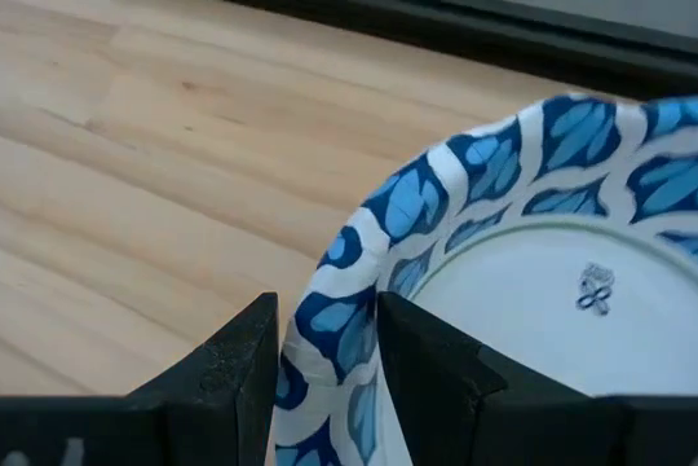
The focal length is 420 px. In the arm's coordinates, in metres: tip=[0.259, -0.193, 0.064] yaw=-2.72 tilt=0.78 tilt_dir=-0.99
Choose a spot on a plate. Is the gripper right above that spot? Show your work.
Plate: pixel (533, 231)
Going straight down, the gripper lands at: (333, 306)
Offset right in the image ≈ 0.068 m
Offset up in the image ≈ 0.032 m
Image right, in the arm's axes = (cos(yaw), sin(yaw)) = (cos(-2.72), sin(-2.72)) = (-0.912, -0.409)
Image up, in the arm's axes = (-sin(yaw), cos(yaw)) = (0.409, -0.912)
Move = offset right × image right + offset up × image up = 0.068 × (-0.912, -0.409) + 0.032 × (0.409, -0.912) = (-0.049, -0.057) m
Goal = tip + move = (0.259, -0.193) + (-0.049, -0.057) = (0.210, -0.250) m
Distance to move = √((-0.049)² + (-0.057)²) = 0.075 m
Lined up (within 0.02 m)? 0.075 ≥ 0.02, so no
